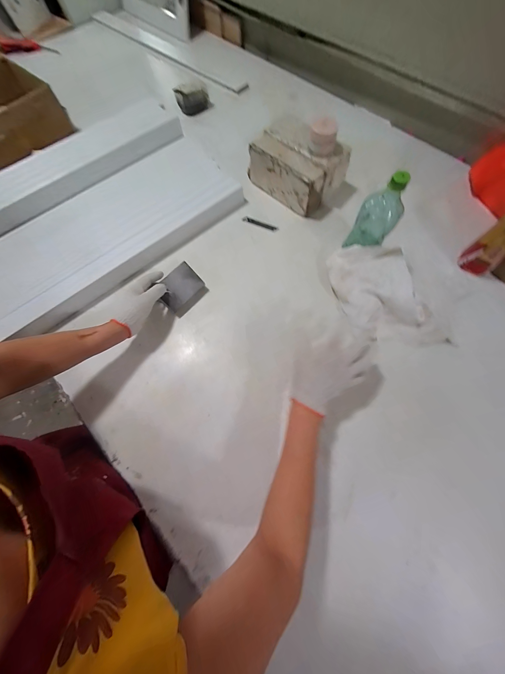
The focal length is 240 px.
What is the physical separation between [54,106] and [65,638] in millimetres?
1115

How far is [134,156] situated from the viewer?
67.1cm

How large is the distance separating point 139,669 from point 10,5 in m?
2.18

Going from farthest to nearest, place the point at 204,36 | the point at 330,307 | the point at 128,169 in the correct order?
1. the point at 204,36
2. the point at 128,169
3. the point at 330,307

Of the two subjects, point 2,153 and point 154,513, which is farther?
point 2,153

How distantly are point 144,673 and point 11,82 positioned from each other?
135.0 centimetres

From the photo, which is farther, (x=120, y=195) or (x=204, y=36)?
(x=204, y=36)

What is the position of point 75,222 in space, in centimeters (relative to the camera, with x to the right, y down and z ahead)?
(-46.9, -30.4, 64.3)

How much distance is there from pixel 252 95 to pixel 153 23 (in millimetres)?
674

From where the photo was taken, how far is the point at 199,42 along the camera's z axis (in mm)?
975

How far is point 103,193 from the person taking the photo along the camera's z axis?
0.66 meters

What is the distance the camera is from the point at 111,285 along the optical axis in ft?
1.92

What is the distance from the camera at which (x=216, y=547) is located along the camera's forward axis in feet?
1.33

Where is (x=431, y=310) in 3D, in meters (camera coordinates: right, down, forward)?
(0.368, -0.054, 0.501)

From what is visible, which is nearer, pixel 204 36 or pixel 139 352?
pixel 139 352

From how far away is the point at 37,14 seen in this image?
1109 millimetres

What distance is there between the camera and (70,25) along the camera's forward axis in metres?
1.06

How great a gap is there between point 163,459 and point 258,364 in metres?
0.25

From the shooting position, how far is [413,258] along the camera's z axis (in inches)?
22.67

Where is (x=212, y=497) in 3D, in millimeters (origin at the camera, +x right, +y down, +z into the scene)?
(-70, 283, 427)

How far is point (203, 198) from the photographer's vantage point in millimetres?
632

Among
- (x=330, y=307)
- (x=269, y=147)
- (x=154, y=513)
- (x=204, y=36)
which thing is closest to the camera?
(x=154, y=513)

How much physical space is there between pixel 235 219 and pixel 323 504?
661 millimetres
